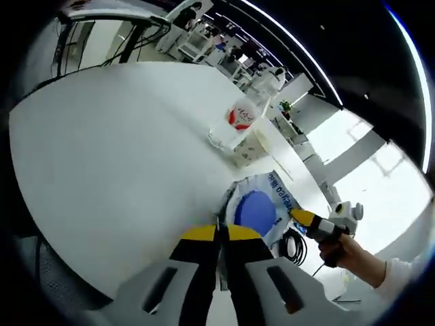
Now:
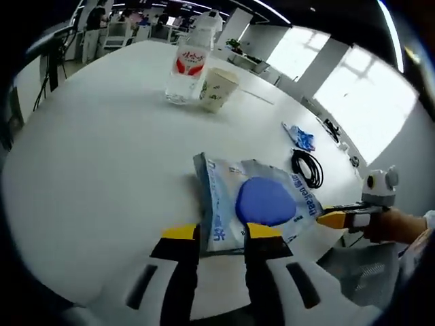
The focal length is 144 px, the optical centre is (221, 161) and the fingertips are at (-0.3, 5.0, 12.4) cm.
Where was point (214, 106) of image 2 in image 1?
[241, 163]
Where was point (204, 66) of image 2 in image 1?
[250, 126]
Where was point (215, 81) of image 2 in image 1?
[252, 142]
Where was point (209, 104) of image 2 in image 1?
[239, 159]
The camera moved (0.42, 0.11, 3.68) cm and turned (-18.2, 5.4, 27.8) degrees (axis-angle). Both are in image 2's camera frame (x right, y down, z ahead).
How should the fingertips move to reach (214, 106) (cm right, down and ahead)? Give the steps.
Match in image 1: (241, 163)
Lens distortion: small
Without the rotation = (241, 163) rotated by (18.2, -5.4, -27.8) degrees = (216, 111)
Shift in y = 111 - 106 = 5 px, too small to triangulate
Estimated depth ≈ 26.6 cm
Right of the camera ≈ -1.4 cm
Down from the camera ≈ -10.8 cm
From the fingertips = (right, down, depth) - fingertips = (-1.4, -10.8, 26.6) - (-0.3, 5.0, 12.4) = (-1.1, -15.8, 14.2) cm
If I closed now, would that point be between the fingertips? no
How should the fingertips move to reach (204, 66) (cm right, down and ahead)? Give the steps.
Match in image 1: (250, 126)
Lens distortion: too large to triangulate
Estimated depth ≈ 20.4 cm
Right of the camera ≈ -3.0 cm
Down from the camera ≈ -16.2 cm
From the fingertips = (right, down, depth) - fingertips = (-3.0, -16.2, 20.4) - (-0.3, 5.0, 12.4) = (-2.7, -21.2, 8.0) cm
If I closed now, would that point be between the fingertips? no
